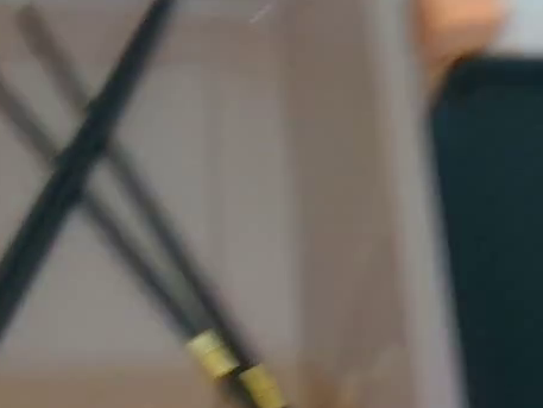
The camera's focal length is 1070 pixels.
more distant: point (425, 243) or point (277, 195)	point (277, 195)
point (24, 11) depth (cm)	50.5
lens-to-point (188, 179) distance (cm)	48.7
point (277, 195) distance from point (188, 179) (cm)	4.1
point (71, 138) camera depth (cm)	48.2
distance from point (24, 11) to point (341, 10) (cm)	15.4
camera depth of point (341, 10) (cm)	45.8
